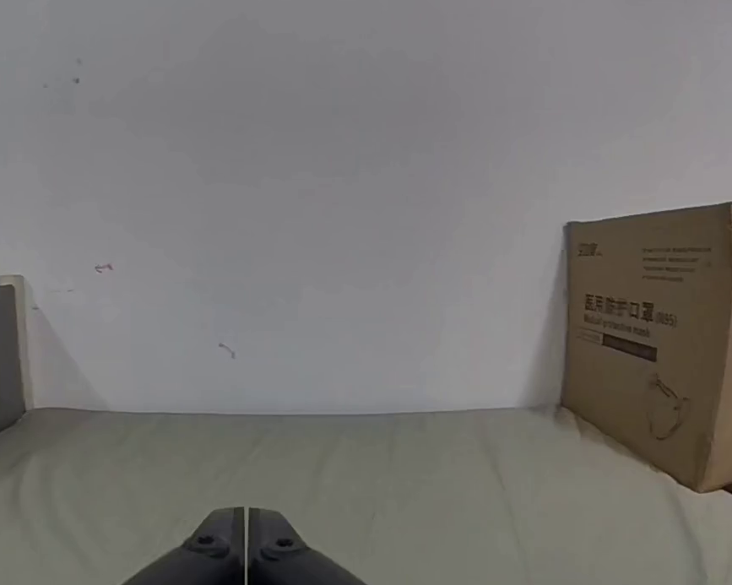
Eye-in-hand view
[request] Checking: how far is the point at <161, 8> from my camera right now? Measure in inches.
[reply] Somewhere near 43.6 inches.
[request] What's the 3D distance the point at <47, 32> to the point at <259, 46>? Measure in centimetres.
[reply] Around 65.5 centimetres, point to point.
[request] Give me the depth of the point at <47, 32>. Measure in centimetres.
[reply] Depth: 106.0 centimetres.
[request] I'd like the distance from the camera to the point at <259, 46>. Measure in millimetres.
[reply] Close to 1151 millimetres.
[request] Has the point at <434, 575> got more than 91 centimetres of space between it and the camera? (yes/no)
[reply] No
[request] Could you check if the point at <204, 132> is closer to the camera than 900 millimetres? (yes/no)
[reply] No
